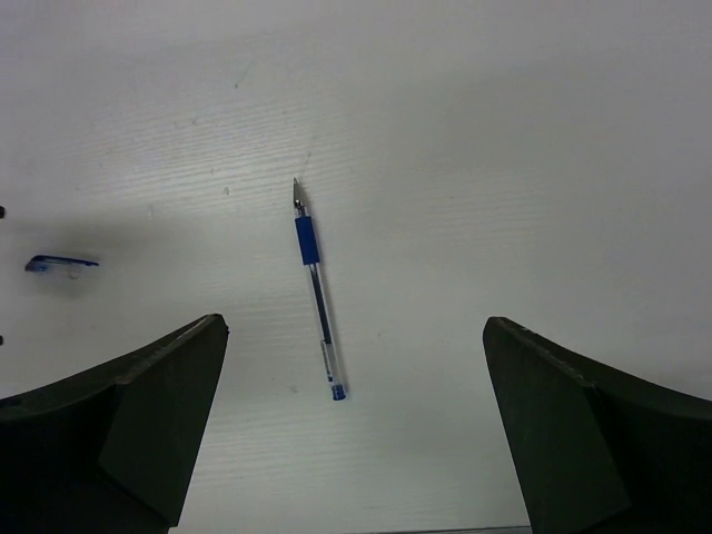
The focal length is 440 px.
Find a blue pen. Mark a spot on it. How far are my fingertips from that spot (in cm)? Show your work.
Where the fingertips would meet: pixel (352, 326), depth ~ 14.9 cm
Blue pen: pixel (305, 227), depth ~ 26.4 cm
Ahead = object depth - fingertip depth = 26.4 - 14.9 = 11.5 cm
Right of the fingertips ~ -2.8 cm
Down from the fingertips ~ -4.3 cm
Straight-line distance = sqrt(ahead**2 + right**2 + down**2) = sqrt(11.5**2 + (-2.8)**2 + (-4.3)**2) = 12.6 cm
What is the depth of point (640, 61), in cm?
25.0
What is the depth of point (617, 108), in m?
0.251
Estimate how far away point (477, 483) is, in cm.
25.8
